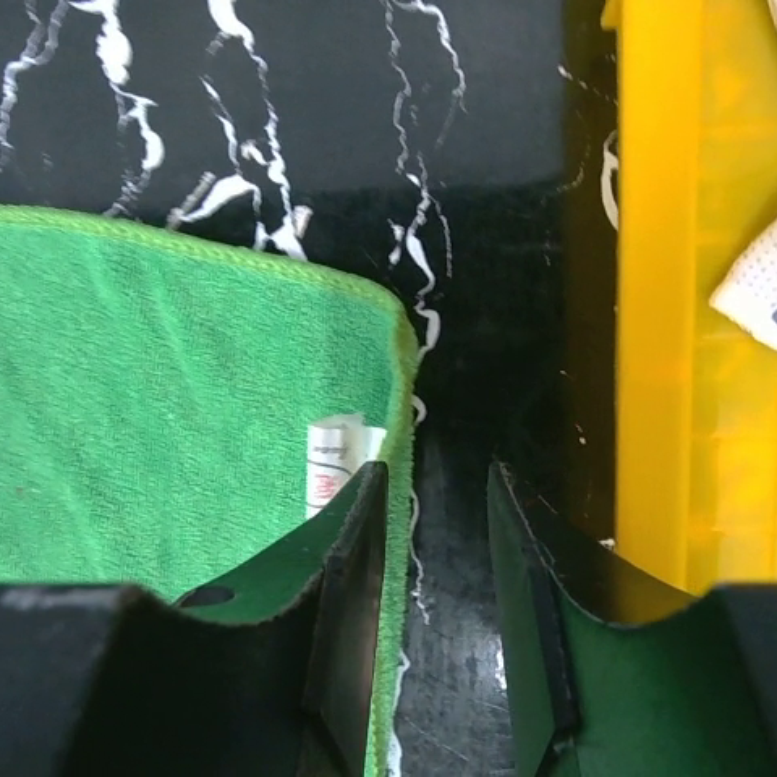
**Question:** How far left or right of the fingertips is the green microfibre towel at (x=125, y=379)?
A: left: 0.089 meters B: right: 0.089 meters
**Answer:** A

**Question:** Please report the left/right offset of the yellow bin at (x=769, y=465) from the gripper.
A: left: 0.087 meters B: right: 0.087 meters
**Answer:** B

